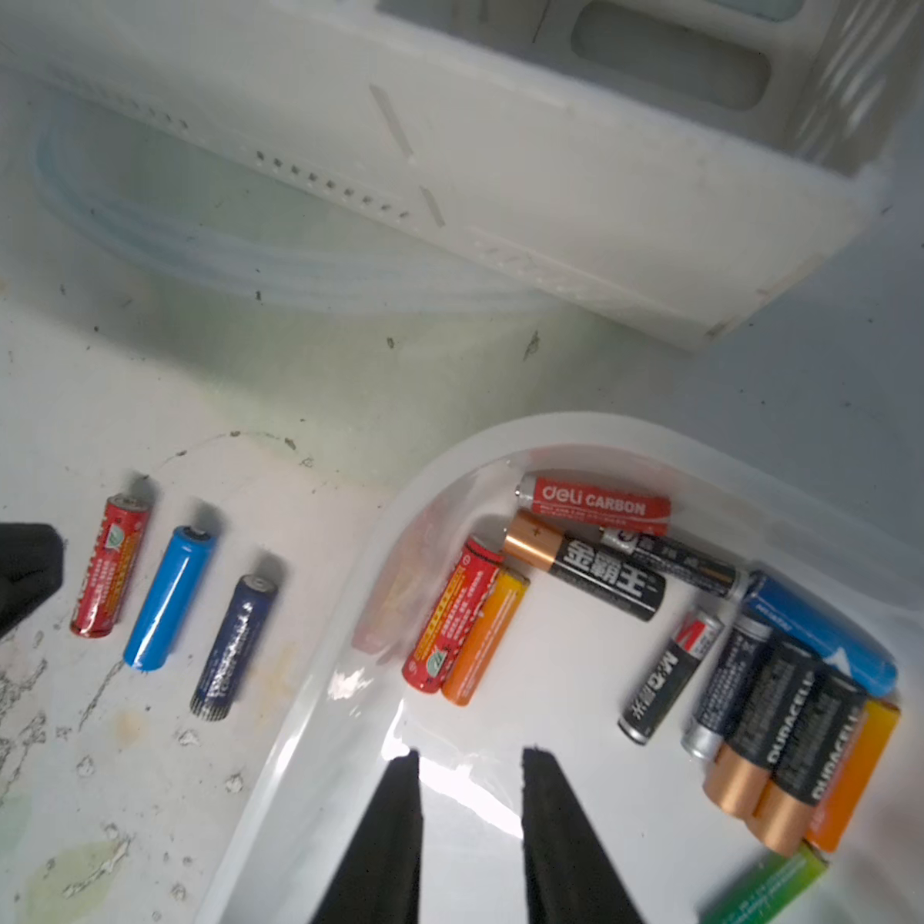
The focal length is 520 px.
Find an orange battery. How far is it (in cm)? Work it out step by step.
Location: (494, 617)
Opposite edges: (452, 702), (517, 573)
Size in pixels = sqrt((517 - 452)^2 + (702 - 573)^2) = 144 px
Physical size: about 4.3 cm
Distance from the camera = focal length * physical size / size in pixels = 520 * 4.3 / 144 = 15.5 cm
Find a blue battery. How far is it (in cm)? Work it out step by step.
Location: (186, 556)
Opposite edges: (139, 670), (197, 530)
Size in pixels = sqrt((197 - 139)^2 + (670 - 530)^2) = 152 px
Physical size: about 5.1 cm
Distance from the camera = focal length * physical size / size in pixels = 520 * 5.1 / 152 = 17.4 cm
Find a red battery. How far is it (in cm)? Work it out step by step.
Location: (125, 517)
Opposite edges: (88, 637), (131, 498)
Size in pixels = sqrt((131 - 88)^2 + (637 - 498)^2) = 145 px
Physical size: about 5.1 cm
Distance from the camera = focal length * physical size / size in pixels = 520 * 5.1 / 145 = 18.3 cm
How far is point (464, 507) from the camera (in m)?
0.174
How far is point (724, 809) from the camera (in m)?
0.149
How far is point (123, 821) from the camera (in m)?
0.203
